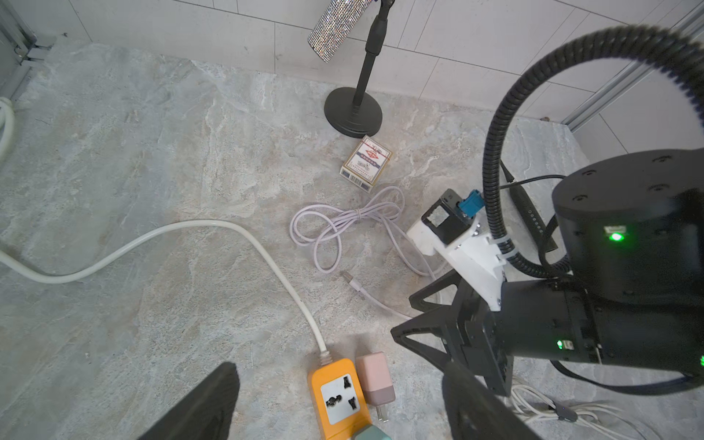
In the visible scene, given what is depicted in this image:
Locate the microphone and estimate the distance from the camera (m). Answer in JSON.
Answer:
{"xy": [337, 28], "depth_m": 0.317}

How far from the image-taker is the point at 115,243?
28.1 centimetres

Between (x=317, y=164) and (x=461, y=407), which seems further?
(x=317, y=164)

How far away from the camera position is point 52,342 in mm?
234

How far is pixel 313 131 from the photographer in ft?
1.396

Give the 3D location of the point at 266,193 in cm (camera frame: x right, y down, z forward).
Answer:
(-10.8, -5.0, 35.3)

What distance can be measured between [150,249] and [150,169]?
11.0 centimetres

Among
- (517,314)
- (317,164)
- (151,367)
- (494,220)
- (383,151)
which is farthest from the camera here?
(383,151)

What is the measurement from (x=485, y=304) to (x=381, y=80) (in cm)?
49.4

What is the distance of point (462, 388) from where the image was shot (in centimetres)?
7.7

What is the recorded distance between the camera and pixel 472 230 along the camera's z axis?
0.184 m

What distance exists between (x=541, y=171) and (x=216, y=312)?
664 millimetres

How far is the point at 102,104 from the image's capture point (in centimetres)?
35.1

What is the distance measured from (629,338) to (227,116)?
1.597ft

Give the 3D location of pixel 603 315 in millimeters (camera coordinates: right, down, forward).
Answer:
(157, 47, 147)

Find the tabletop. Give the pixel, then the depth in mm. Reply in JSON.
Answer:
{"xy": [152, 152], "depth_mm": 338}

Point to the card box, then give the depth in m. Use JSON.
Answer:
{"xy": [367, 161], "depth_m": 0.404}

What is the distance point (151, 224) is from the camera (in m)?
0.299

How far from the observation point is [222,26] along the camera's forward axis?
0.439 meters

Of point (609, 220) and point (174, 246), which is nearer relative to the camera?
point (609, 220)
